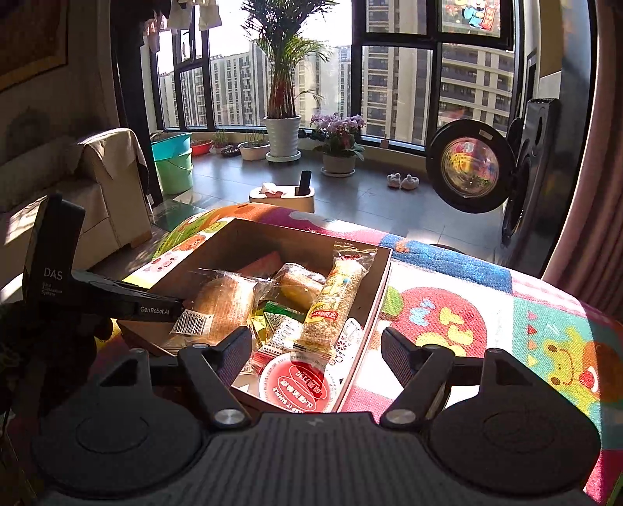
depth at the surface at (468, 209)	139.4 cm
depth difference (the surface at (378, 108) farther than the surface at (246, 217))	172.5 cm
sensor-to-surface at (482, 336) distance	27.6 cm
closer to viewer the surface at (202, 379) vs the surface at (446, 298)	the surface at (202, 379)
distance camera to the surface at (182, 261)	28.5 cm
